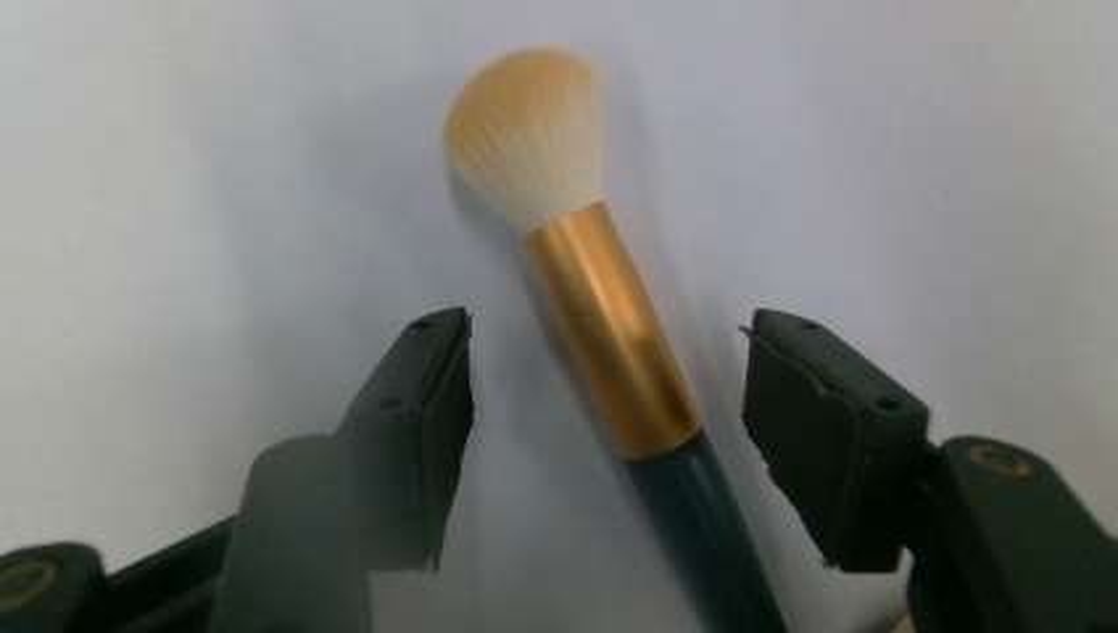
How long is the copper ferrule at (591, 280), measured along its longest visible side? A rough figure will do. 5 centimetres
